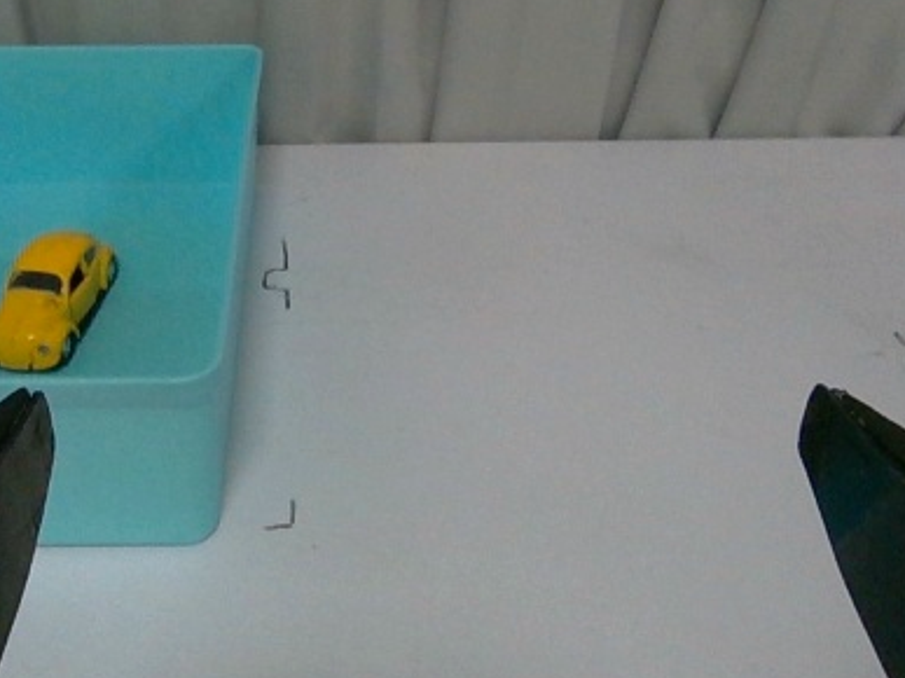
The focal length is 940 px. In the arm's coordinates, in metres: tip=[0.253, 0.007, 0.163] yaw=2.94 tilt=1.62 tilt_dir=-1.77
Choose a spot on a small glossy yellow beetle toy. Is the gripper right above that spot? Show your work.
Small glossy yellow beetle toy: pixel (45, 295)
Where the gripper would land: below the picture
Error right in the picture ≈ -0.142 m
Error up in the picture ≈ 0.304 m
Picture right, in the arm's axes = (cos(yaw), sin(yaw)) = (cos(2.94), sin(2.94)) = (-0.980, 0.200)
Picture up, in the arm's axes = (-sin(yaw), cos(yaw)) = (-0.200, -0.980)
Move = error right · picture right + error up · picture up = -0.142 · (-0.980, 0.200) + 0.304 · (-0.200, -0.980) = (0.078, -0.326) m
Goal = tip + move = (0.253, 0.007) + (0.078, -0.326) = (0.331, -0.319) m
Length of the move = √(0.078² + (-0.326)²) = 0.335 m
Lined up (within 0.02 m)? 0.335 ≥ 0.02, so no
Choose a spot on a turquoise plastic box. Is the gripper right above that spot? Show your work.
Turquoise plastic box: pixel (146, 445)
Where the gripper would land: below the picture
Error right in the picture ≈ -0.071 m
Error up in the picture ≈ 0.181 m
Picture right, in the arm's axes = (cos(yaw), sin(yaw)) = (cos(2.94), sin(2.94)) = (-0.980, 0.200)
Picture up, in the arm's axes = (-sin(yaw), cos(yaw)) = (-0.200, -0.980)
Move = error right · picture right + error up · picture up = -0.071 · (-0.980, 0.200) + 0.181 · (-0.200, -0.980) = (0.033, -0.192) m
Goal = tip + move = (0.253, 0.007) + (0.033, -0.192) = (0.286, -0.185) m
Length of the move = √(0.033² + (-0.192)²) = 0.195 m
Lined up (within 0.02 m)? 0.195 ≥ 0.02, so no
